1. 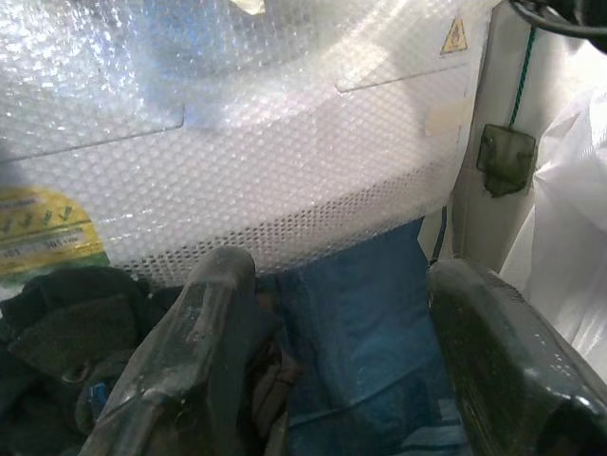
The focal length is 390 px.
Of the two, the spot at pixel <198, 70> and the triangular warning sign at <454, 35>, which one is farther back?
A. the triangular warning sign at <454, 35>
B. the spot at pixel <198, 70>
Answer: A
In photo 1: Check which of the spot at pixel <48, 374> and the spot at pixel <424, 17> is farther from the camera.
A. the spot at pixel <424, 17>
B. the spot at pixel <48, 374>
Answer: A
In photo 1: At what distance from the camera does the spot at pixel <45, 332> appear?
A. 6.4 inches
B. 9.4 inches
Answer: B
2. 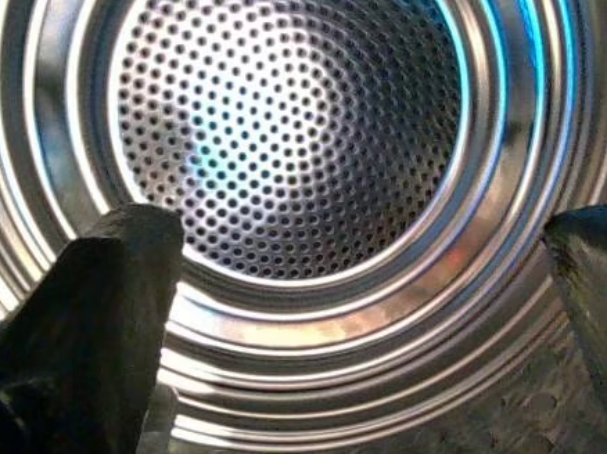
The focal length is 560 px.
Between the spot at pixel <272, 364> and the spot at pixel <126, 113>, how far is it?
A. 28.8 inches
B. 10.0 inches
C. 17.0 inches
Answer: B
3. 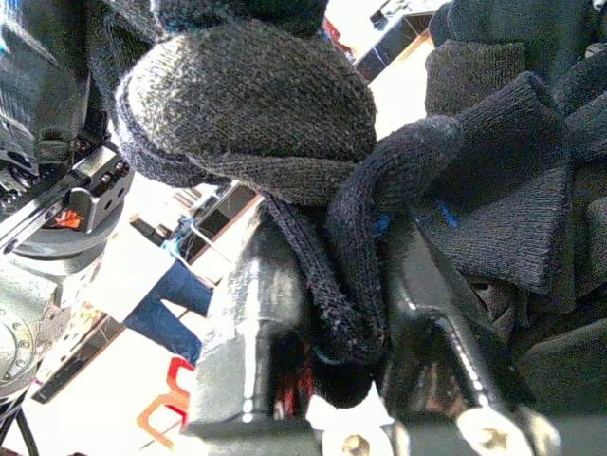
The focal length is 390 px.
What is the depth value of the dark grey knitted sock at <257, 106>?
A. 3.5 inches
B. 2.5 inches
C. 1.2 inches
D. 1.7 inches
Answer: B
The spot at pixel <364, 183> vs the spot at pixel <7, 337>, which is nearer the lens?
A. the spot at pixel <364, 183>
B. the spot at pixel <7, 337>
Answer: A
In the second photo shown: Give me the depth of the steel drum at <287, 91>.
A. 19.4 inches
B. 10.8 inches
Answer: A
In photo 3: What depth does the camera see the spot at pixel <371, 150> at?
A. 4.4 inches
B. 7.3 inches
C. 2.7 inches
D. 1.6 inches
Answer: C
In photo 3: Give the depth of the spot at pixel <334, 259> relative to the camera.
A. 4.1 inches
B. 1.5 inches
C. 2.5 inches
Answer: C
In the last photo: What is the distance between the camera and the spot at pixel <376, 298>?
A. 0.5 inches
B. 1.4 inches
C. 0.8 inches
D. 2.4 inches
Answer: D
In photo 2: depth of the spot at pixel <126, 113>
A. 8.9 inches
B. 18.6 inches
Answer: B
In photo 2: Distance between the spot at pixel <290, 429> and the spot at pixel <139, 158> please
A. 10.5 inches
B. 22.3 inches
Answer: A
